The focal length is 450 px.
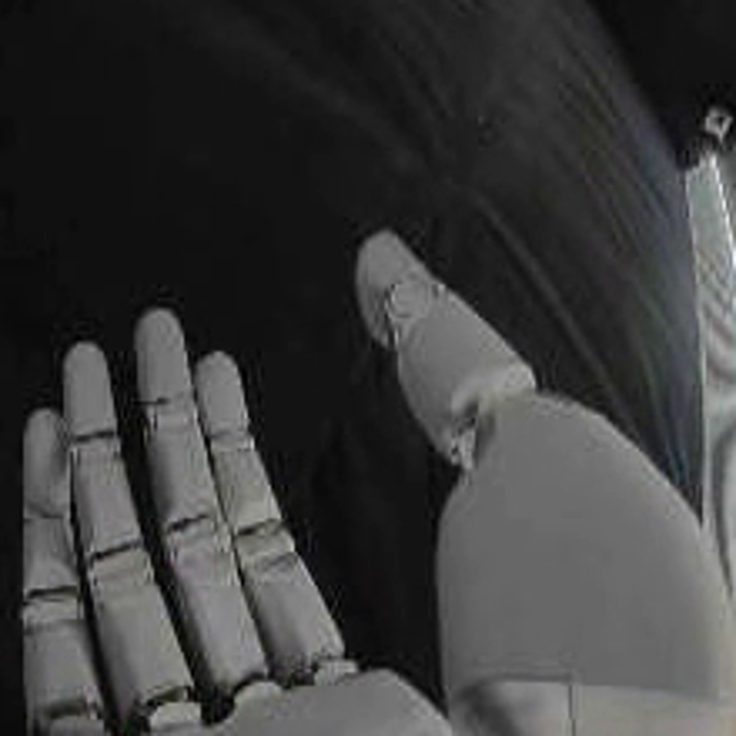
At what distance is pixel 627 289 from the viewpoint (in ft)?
3.94

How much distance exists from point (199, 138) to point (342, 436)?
14.00 inches

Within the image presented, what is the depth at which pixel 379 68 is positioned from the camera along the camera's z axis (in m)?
0.79

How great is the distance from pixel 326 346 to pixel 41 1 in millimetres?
561

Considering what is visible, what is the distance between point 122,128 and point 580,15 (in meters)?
2.42

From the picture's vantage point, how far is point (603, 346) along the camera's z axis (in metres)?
0.99

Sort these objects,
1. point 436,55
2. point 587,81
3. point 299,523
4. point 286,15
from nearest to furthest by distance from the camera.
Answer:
1. point 299,523
2. point 286,15
3. point 436,55
4. point 587,81

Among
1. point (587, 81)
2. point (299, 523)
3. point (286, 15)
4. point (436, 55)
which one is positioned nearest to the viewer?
point (299, 523)

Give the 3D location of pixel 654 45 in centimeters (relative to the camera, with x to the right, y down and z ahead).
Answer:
(188.1, -174.6, 238.7)

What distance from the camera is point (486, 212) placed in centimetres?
84.4

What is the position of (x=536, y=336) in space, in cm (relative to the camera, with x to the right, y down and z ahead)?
(32.1, -5.1, 82.6)

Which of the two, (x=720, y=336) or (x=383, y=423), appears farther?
(x=720, y=336)

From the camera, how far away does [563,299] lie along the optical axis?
933mm

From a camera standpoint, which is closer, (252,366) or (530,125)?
(252,366)

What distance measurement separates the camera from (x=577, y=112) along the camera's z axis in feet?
4.56

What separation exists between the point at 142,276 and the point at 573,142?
1.30 metres

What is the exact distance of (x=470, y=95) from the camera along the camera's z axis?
95.2 centimetres

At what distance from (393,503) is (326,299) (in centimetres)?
22.2

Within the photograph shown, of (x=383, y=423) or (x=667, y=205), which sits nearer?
(x=383, y=423)

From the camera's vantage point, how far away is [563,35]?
162.8 centimetres

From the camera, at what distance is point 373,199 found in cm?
67.3

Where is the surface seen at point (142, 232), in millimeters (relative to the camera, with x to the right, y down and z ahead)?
(-250, -125, 460)

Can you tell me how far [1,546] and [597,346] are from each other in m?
1.09
